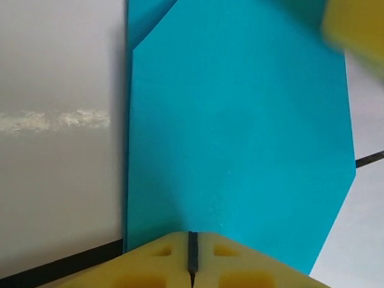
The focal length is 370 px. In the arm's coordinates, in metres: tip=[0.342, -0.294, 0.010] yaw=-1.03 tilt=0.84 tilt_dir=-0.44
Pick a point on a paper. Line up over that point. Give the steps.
Paper: pixel (244, 125)
Going straight down, the gripper lands at: (182, 246)
Error right in the picture ≈ 0.024 m
Error up in the picture ≈ 0.031 m
Picture right, in the arm's axes = (cos(yaw), sin(yaw)) = (cos(-1.03), sin(-1.03)) = (0.515, -0.857)
Picture up, in the arm's axes = (-sin(yaw), cos(yaw)) = (0.857, 0.515)
Move = error right × picture right + error up × picture up = 0.024 × (0.515, -0.857) + 0.031 × (0.857, 0.515) = (0.039, -0.005) m
Goal = tip + move = (0.342, -0.294) + (0.039, -0.005) = (0.381, -0.299) m
Length of the move = √(0.039² + (-0.005)²) = 0.039 m
Lined up before moving (within 0.02 m)? 0.039 ≥ 0.02, so no
